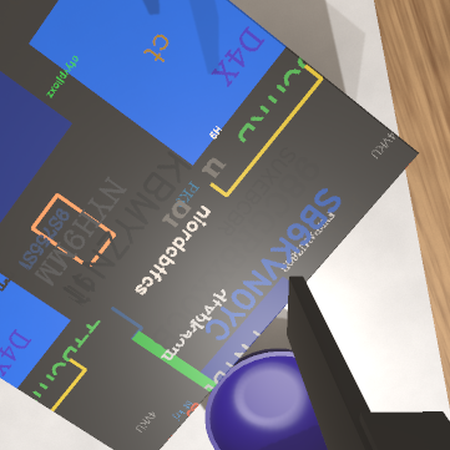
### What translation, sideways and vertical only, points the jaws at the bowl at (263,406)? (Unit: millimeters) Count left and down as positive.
(-76, 169)

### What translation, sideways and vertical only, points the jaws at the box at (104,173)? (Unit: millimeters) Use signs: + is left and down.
(14, -11)

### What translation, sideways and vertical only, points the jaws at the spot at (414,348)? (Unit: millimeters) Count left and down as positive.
(-173, 130)

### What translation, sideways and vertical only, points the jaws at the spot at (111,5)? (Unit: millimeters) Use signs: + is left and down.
(9, -82)

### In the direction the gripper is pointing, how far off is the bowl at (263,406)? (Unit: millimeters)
158

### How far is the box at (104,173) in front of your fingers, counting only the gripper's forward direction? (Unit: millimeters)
89

